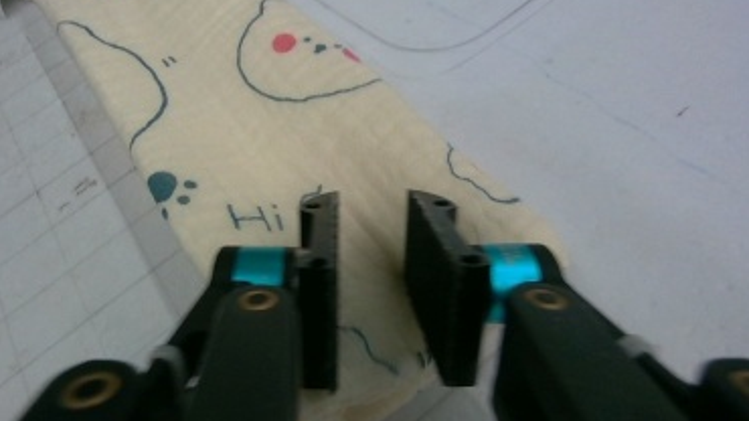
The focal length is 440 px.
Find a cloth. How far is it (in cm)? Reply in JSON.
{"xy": [260, 120], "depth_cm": 11.5}
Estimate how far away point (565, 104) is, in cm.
12.9
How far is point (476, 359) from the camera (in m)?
0.07
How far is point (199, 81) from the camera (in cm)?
13.2
